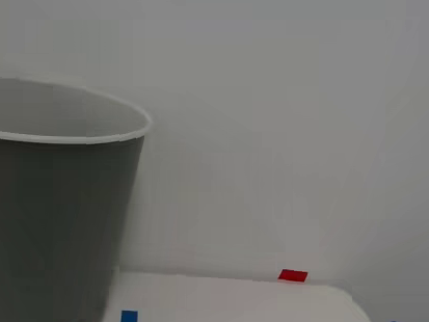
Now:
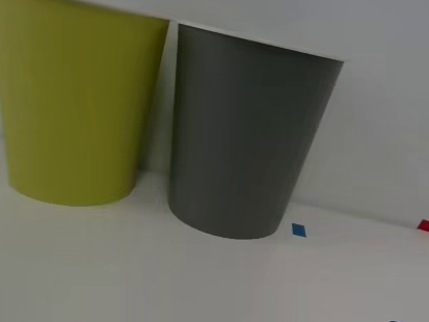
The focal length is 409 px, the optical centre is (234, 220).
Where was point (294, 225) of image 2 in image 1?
[124, 314]
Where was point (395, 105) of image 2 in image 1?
[234, 154]
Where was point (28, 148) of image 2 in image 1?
out of view
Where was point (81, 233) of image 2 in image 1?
out of view
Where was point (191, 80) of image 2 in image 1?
out of view
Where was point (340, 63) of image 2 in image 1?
[132, 139]
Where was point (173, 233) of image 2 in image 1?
out of view
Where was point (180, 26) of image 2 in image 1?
out of view
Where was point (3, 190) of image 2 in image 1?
out of view
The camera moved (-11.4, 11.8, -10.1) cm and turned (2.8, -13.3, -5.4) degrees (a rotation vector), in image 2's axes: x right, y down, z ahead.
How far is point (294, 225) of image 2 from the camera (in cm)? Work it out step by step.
Match in image 1: (124, 314)
Lens distortion: small
With the camera's turn undone = (124, 314) rotated by (-2.8, 13.3, 5.4) degrees = (212, 325)
Disparity in y = 325 - 225 = 100 px
Pixels from centre = 325 - 220 = 105 px
Depth = (focal length × move down - pixels from centre × move ahead) / disparity = (409 × 11.8 - 105 × (-10.1)) / 100 = (4826.2 - (-1060.5)) / 100 = 5886.7 / 100 = 58.9 cm
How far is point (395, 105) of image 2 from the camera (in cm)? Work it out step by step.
Match in image 1: (234, 154)
Lens distortion: small
With the camera's turn undone = (234, 154) rotated by (-2.8, 13.3, 5.4) degrees = (336, 178)
Disparity in y = 178 - 105 = 73 px
Pixels from centre = 178 - 220 = -42 px
Depth = (focal length × move down - pixels from centre × move ahead) / disparity = (409 × 11.8 - (-42) × (-10.1)) / 73 = (4826.2 - 424.2) / 73 = 4402 / 73 = 60.3 cm
